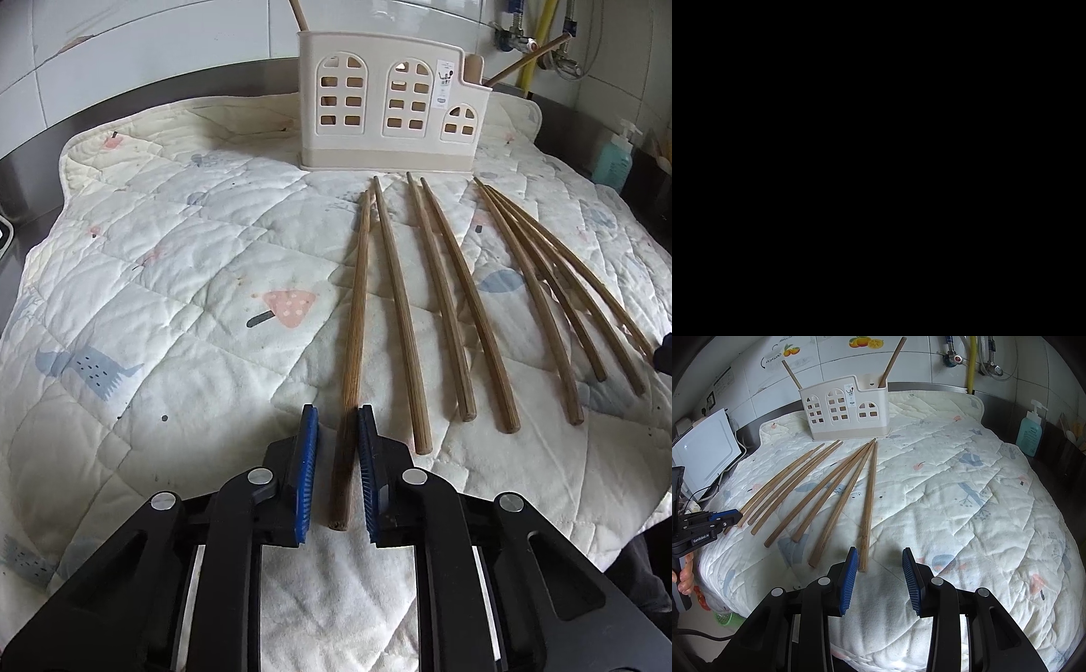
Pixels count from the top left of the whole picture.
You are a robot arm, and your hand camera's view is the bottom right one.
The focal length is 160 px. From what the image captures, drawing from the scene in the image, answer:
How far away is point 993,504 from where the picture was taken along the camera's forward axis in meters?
0.15

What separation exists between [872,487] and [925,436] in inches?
7.85

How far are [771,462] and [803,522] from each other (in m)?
0.26

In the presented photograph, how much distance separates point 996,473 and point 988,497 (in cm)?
7.0

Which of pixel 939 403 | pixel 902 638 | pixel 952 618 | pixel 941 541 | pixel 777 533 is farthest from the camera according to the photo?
pixel 939 403

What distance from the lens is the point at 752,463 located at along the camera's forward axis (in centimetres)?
33.8

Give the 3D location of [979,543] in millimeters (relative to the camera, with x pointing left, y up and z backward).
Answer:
(-94, -30, -125)

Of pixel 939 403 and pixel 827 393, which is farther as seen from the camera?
pixel 939 403

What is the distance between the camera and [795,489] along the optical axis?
212 mm

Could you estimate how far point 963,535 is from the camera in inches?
5.30

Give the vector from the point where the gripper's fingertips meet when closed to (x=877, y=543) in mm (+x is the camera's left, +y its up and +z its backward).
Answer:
(1, 8, -12)

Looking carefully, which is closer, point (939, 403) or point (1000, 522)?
point (1000, 522)

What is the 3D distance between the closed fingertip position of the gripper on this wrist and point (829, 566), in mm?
46

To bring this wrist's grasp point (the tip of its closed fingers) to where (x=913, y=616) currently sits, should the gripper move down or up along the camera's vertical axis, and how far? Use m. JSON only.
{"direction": "down", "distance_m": 0.039}

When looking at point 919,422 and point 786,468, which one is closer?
point 786,468

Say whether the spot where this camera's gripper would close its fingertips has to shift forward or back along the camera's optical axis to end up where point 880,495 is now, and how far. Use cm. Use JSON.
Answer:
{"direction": "forward", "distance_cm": 5.3}

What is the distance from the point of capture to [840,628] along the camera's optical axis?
9.2cm

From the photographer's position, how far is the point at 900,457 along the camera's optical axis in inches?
9.36

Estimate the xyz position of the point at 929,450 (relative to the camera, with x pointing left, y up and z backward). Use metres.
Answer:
(-0.086, 0.104, -0.247)

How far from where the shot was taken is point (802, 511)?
0.18 m

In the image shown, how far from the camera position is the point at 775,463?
0.29 meters

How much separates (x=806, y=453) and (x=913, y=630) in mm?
347

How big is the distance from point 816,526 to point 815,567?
0.05 m

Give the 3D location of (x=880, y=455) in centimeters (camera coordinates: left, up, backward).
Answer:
(-0.3, 9.1, -24.8)

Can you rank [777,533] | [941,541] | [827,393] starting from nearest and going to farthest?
1. [941,541]
2. [777,533]
3. [827,393]

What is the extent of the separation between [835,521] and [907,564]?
0.09m

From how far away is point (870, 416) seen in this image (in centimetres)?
27.7
